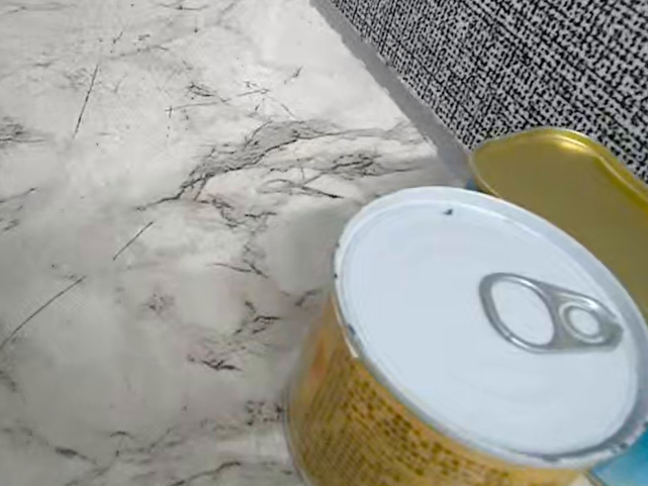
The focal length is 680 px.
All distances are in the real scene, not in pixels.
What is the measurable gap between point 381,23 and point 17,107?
0.255m

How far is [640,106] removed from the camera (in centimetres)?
33.0

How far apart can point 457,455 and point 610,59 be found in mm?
227

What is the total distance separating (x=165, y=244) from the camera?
0.839 feet

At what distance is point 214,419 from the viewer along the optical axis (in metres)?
0.215

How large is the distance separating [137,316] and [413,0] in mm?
280

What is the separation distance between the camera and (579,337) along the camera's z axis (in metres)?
0.189

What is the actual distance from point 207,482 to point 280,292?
0.074 m

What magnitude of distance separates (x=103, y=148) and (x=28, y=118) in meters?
0.038

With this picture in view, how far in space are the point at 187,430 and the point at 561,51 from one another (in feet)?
0.820

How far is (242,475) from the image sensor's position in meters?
0.206

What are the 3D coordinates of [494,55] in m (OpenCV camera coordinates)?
(0.084, -0.095, 0.387)

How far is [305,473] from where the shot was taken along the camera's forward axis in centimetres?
20.8

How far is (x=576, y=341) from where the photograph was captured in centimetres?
18.8

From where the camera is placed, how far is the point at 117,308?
0.231 metres

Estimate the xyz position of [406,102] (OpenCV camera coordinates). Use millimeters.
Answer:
(36, -67, 354)

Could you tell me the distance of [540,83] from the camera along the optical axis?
14.49 inches

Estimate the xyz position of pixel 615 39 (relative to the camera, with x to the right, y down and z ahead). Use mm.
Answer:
(120, -85, 331)
